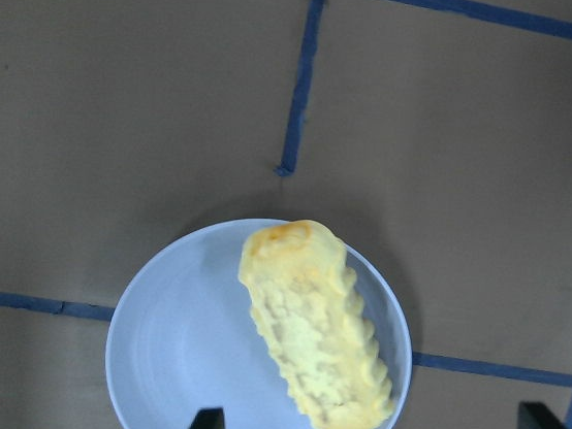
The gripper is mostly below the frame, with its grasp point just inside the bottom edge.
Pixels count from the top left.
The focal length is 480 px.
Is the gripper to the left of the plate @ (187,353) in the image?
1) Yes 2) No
2) No
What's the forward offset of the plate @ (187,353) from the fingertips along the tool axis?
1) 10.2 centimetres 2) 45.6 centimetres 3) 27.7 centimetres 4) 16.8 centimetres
4) 16.8 centimetres
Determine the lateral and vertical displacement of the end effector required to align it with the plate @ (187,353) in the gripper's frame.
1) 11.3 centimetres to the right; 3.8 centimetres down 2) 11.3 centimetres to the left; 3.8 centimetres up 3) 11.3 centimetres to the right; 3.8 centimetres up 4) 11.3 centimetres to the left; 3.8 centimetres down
4) 11.3 centimetres to the left; 3.8 centimetres down
